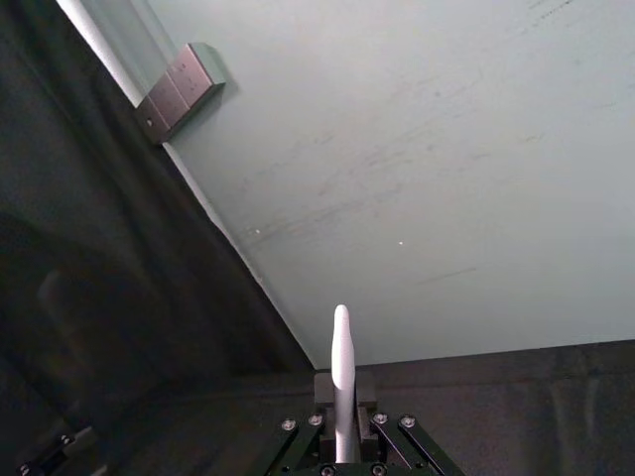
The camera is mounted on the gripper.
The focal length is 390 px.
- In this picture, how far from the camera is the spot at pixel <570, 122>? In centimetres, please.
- Close to 53.4 centimetres.
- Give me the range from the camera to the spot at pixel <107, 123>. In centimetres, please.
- 89.2 centimetres.
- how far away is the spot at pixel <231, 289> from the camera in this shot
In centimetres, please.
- It's about 97.1 centimetres away.
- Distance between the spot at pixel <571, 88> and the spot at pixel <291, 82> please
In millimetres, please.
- 443 millimetres or so.
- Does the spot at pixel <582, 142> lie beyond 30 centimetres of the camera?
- yes
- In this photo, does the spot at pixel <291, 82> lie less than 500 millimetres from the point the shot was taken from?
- no
